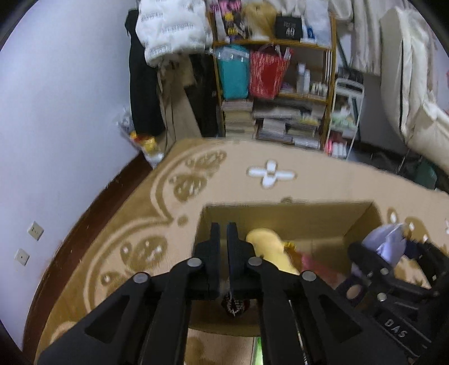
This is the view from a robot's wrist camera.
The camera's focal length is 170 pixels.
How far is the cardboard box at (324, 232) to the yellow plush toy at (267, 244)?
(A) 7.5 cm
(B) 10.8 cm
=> B
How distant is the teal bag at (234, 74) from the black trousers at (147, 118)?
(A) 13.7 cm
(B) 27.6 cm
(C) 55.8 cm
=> C
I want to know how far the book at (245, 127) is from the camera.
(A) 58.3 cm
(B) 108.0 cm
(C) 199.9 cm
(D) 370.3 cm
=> B
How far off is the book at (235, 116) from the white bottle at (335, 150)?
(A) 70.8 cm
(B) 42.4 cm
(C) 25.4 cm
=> A
